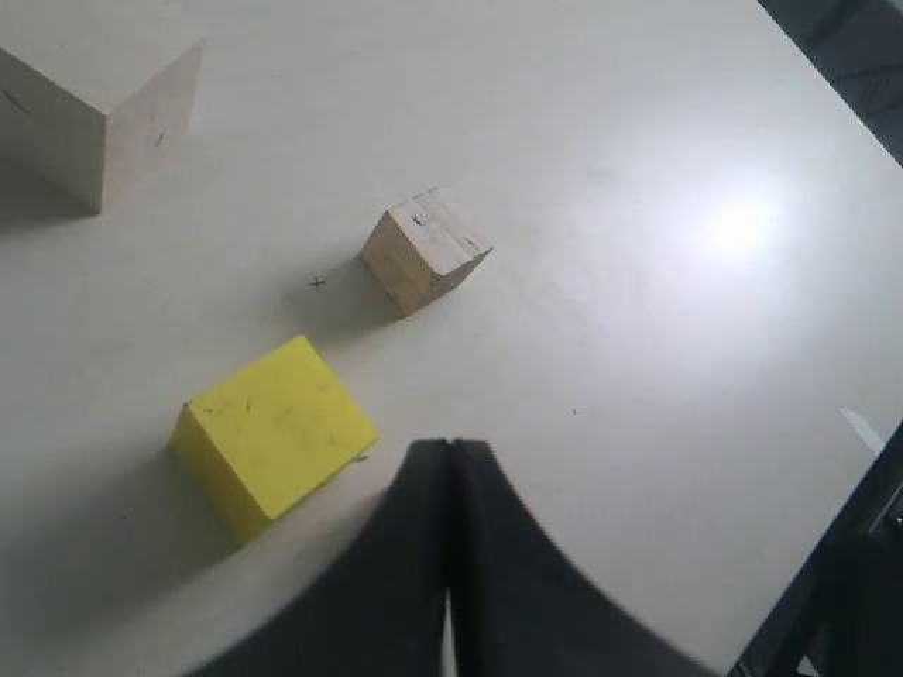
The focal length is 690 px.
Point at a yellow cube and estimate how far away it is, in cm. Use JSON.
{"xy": [280, 426], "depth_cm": 29.4}
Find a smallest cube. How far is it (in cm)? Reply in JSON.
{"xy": [421, 250], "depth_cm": 38.6}
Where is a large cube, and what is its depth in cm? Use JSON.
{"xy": [99, 74], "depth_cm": 31.6}
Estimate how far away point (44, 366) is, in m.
0.323
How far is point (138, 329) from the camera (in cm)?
34.9
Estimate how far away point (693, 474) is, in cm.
46.0
